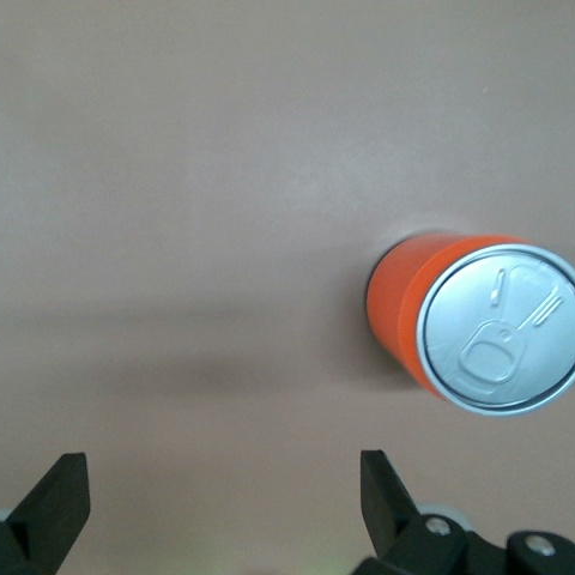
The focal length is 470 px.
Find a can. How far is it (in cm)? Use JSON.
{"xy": [485, 316], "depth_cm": 43.6}
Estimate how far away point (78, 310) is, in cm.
67.1
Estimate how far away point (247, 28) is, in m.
0.60
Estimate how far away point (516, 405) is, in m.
0.45
